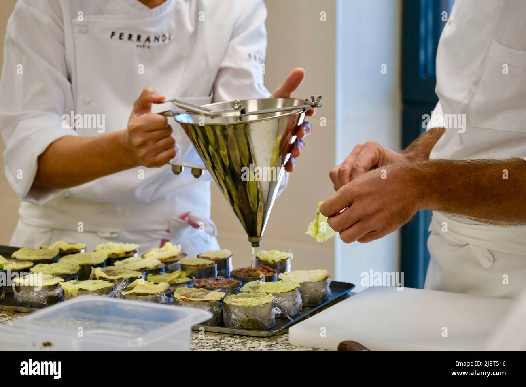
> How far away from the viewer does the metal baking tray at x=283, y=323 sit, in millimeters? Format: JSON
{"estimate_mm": 1176}
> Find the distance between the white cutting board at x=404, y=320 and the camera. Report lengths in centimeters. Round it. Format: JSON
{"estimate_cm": 118}
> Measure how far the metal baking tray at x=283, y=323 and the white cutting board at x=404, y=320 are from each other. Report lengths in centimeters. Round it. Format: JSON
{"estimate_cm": 16}
